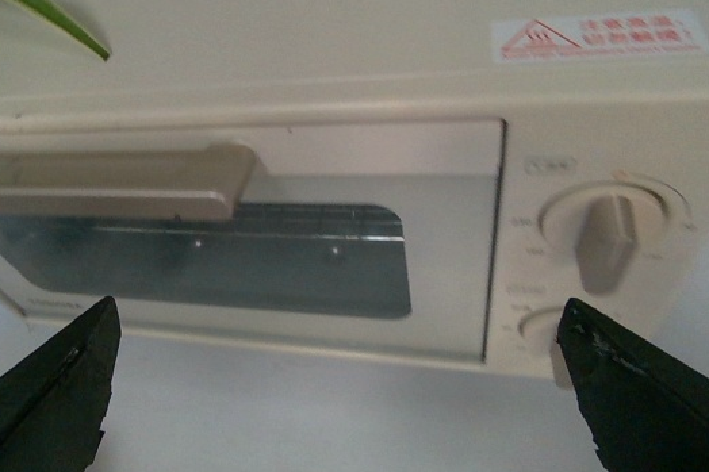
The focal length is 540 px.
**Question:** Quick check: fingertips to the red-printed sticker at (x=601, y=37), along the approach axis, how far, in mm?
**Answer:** Around 88 mm forward.

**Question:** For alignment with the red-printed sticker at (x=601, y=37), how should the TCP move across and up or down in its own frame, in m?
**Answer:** Move 0.088 m right and 0.029 m up.

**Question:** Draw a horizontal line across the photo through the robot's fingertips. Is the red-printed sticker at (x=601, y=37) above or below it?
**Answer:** In the photo, the red-printed sticker at (x=601, y=37) is above the robot's fingertips.

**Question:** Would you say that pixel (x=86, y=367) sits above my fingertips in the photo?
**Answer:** No.

